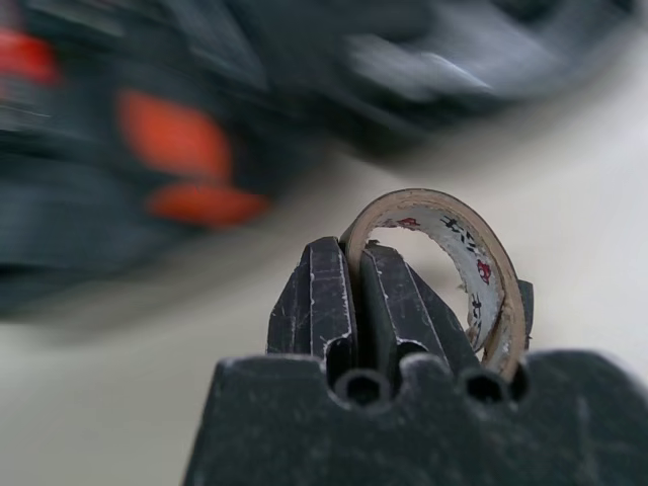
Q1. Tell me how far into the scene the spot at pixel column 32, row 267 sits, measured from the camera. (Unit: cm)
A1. 12.1 centimetres from the camera.

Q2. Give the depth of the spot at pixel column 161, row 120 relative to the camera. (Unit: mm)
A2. It's 140 millimetres away.

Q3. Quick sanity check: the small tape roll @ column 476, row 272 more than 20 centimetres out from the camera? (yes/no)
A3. no

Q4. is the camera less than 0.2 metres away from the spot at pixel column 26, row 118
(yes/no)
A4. yes

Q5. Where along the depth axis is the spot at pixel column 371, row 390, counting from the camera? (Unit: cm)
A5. 6.1 centimetres from the camera.

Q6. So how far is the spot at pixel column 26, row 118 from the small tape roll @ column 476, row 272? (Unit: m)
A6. I'd say 0.157 metres.

